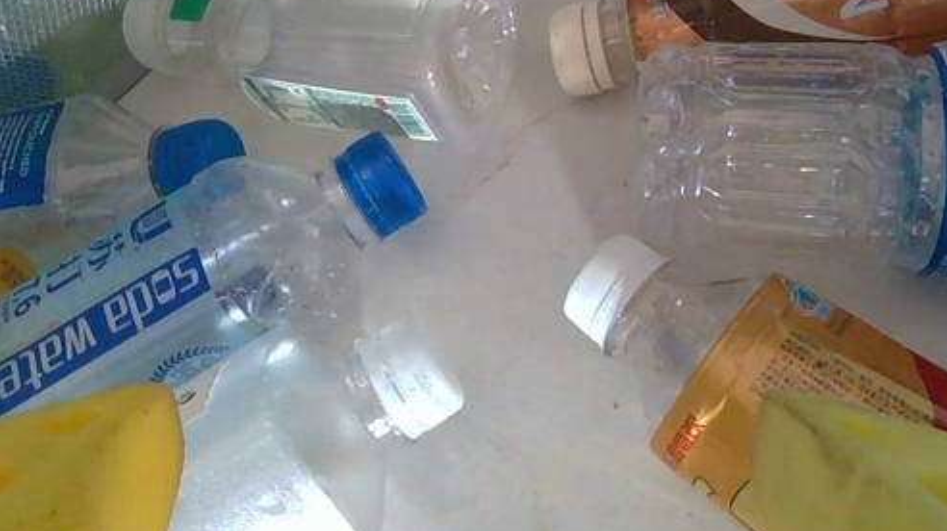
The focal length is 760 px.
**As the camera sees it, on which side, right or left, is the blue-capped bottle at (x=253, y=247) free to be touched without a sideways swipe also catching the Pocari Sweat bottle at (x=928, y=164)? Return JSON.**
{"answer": "left"}

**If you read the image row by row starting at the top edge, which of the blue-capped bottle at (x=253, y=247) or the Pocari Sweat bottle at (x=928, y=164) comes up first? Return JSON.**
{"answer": "the Pocari Sweat bottle"}

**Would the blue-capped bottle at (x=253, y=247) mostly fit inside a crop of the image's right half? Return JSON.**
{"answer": "no"}

